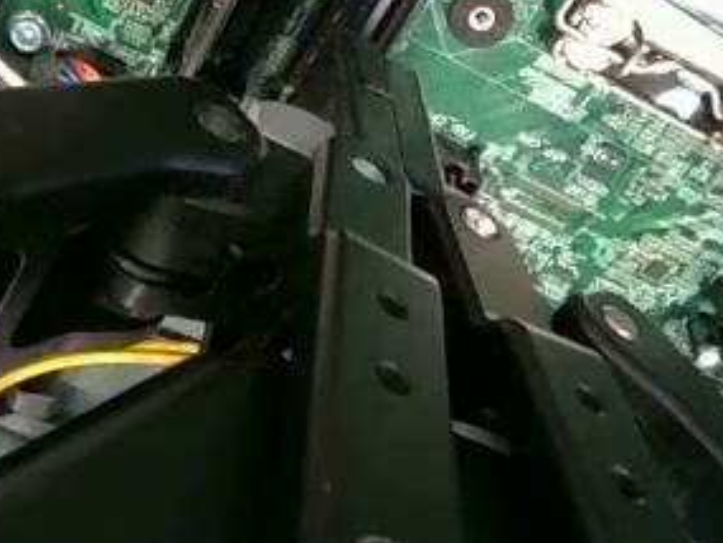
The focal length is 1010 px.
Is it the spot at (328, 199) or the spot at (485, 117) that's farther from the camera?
The spot at (485, 117) is further.

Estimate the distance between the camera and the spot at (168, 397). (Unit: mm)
About 83 millimeters from the camera.

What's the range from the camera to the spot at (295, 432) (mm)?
78 millimeters or so.

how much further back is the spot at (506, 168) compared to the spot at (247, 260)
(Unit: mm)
Looks like 88 millimeters.

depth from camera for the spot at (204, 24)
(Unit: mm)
173 millimeters, roughly.

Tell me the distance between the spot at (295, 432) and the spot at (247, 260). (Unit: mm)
Somewhere around 41 millimeters.

